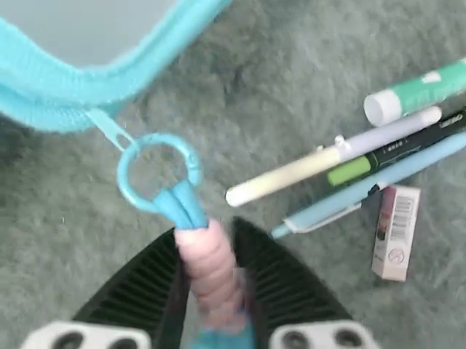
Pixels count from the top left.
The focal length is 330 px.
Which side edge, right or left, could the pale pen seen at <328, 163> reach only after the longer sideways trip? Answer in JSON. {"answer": "left"}
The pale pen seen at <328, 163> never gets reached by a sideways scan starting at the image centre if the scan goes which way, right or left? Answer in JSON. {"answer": "left"}
